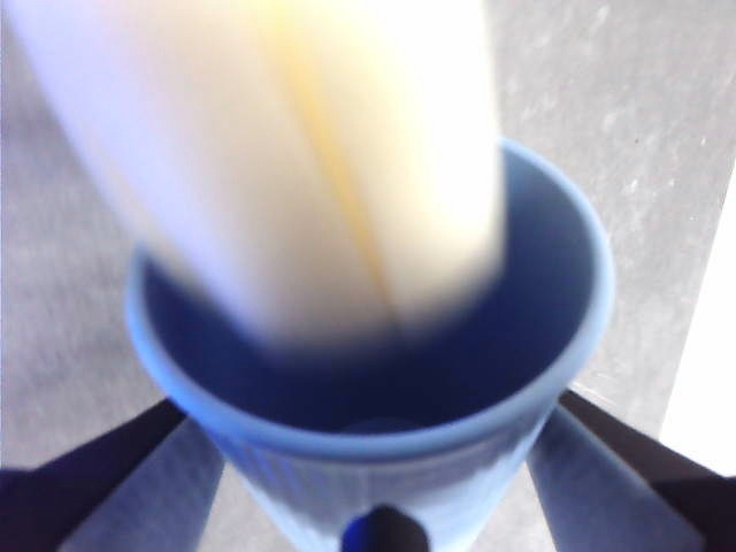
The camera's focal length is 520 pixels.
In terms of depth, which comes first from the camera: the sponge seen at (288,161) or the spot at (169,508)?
the spot at (169,508)
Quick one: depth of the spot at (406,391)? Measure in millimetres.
152 mm
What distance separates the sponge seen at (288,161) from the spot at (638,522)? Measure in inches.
4.5 in
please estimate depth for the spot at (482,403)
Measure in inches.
5.2 in
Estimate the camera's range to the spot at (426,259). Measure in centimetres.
12.9 cm
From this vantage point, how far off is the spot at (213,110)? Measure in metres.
0.154 m
